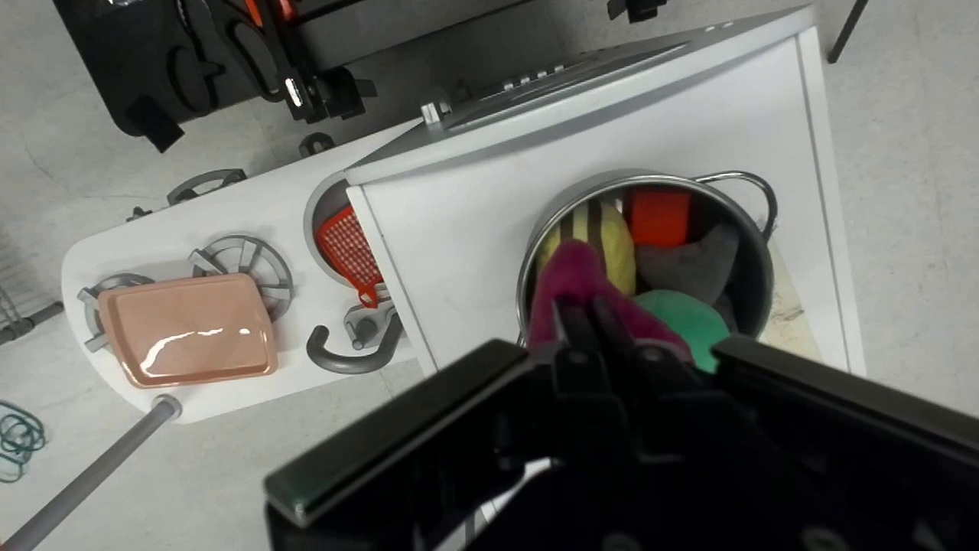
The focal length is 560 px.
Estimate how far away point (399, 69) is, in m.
1.02
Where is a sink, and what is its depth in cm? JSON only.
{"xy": [313, 218], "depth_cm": 72.0}
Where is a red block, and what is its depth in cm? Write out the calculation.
Pixel: (660, 218)
Opposite edges: (627, 216), (689, 219)
Apparent size = sqrt((689 - 627)^2 + (219 - 216)^2) = 62 px
True size: about 3.1 cm
Depth = focal length * true size / apparent size = 560 * 3.1 / 62 = 28.0 cm
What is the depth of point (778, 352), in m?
0.13
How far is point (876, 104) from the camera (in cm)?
103.7
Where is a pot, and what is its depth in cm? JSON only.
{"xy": [753, 286], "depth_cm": 27.0}
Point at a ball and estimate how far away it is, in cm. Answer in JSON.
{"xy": [688, 321], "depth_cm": 24.0}
